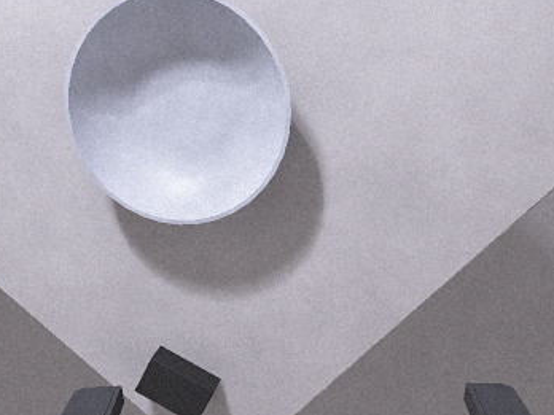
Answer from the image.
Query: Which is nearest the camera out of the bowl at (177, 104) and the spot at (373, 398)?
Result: The bowl at (177, 104)
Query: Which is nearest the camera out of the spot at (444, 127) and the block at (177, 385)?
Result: The spot at (444, 127)
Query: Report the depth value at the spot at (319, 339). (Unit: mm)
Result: 418 mm
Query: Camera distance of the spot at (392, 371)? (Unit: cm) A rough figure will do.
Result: 109 cm
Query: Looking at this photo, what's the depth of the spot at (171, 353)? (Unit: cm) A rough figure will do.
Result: 44 cm
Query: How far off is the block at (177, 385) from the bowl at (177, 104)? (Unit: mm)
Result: 210 mm
